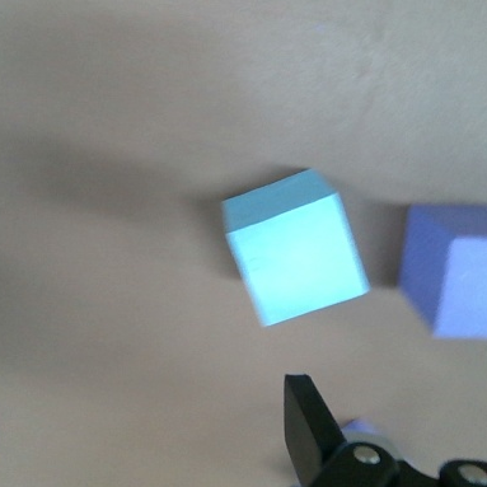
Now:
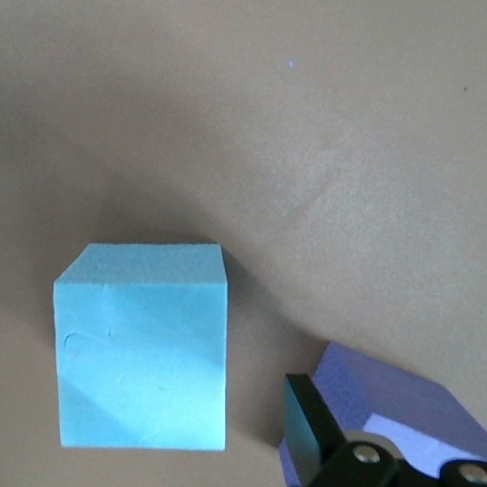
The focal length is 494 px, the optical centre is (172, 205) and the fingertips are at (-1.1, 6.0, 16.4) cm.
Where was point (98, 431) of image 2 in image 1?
[287, 310]
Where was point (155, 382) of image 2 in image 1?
[310, 269]
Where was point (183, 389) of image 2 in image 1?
[327, 268]
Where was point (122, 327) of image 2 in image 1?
[280, 243]
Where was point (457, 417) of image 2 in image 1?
out of view
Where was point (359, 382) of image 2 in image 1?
[437, 224]
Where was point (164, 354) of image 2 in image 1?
[310, 250]
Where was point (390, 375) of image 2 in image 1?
[459, 212]
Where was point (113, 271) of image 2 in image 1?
[257, 212]
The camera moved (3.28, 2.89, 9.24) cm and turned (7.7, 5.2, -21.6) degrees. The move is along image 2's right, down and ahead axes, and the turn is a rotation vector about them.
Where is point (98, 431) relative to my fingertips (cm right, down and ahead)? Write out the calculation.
Match in image 1: (287, 310)
Lens distortion: small
Corrected for the turn = (287, 310) rotated by (-7.7, -5.2, 21.6) degrees = (185, 407)
Shift in x = 185 − 98 = 87 px
Pixels from centre = 185 − 172 = 13 px
Depth = (focal length × move right − pixels from centre × move ahead) / shift = (494 × 3.28 − 13 × 9.24) / 87 = (1620.32 − 120.12) / 87 = 1500.2 / 87 = 17.2 cm
Right of the camera = (x − centre x) × depth / focal length = (98 − 172) × 17.2 / 494 = -2.6 cm
Down from the camera = (y − centre y) × depth / focal length = (431 − 205) × 17.2 / 494 = 7.9 cm
From the fingertips = (right, down, depth) − fingertips = (-2.6, 7.9, 17.2) − (-1.1, 6.0, 16.4) = (-1.5, 1.9, 0.8) cm
Between the fingers? no
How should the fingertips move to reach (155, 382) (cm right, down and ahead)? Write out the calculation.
Match in image 1: (310, 269)
Lens distortion: small
Corrected for the turn = (310, 269) rotated by (-7.7, -5.2, 21.6) degrees = (221, 374)
Shift in x = 221 − 155 = 66 px
Pixels from centre = 221 − 172 = 49 px
Depth = (focal length × move right − pixels from centre × move ahead) / shift = (494 × 3.28 − 49 × 9.24) / 66 = (1620.32 − 452.76) / 66 = 1167.56 / 66 = 17.7 cm
Right of the camera = (x − centre x) × depth / focal length = (155 − 172) × 17.7 / 494 = -0.6 cm
Down from the camera = (y − centre y) × depth / focal length = (382 − 205) × 17.7 / 494 = 6.3 cm
From the fingertips = (right, down, depth) − fingertips = (-0.6, 6.3, 17.7) − (-1.1, 6.0, 16.4) = (0.5, 0.3, 1.3) cm
Between the fingers? maybe
